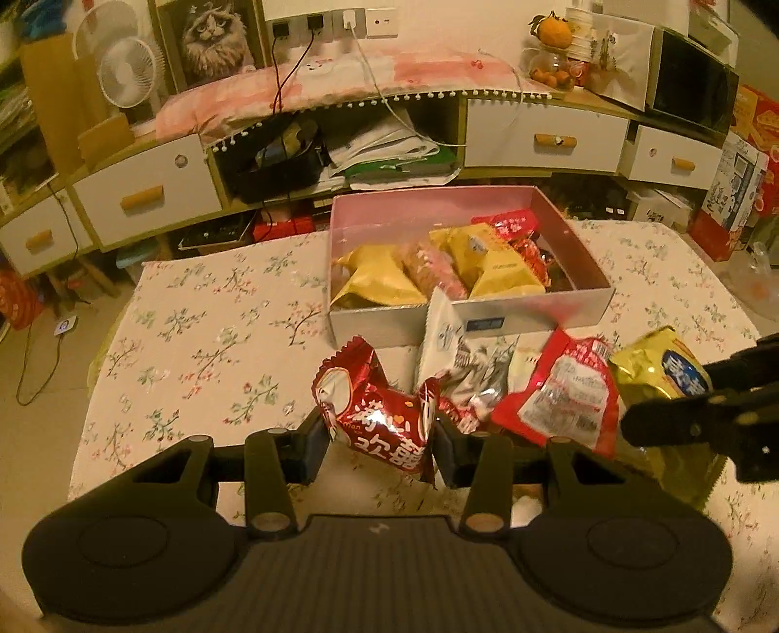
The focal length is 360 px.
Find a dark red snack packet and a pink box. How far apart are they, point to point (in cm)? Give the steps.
Dark red snack packet: at (374, 418), depth ≈ 13.0 cm
Pink box: at (398, 216), depth ≈ 42.0 cm
Offset across the image ≈ 17.3 cm
Depth offset = 42.0 − 13.0 = 29.0 cm
Total distance = √(offset across the image² + depth offset²) = √(17.3² + 29.0²) = 33.8 cm
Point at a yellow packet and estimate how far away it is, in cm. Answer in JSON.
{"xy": [380, 280], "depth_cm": 27.6}
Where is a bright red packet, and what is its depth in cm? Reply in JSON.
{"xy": [569, 396], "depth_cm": 22.5}
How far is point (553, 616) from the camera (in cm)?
3.5
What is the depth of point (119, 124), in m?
0.55
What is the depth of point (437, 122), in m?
0.75
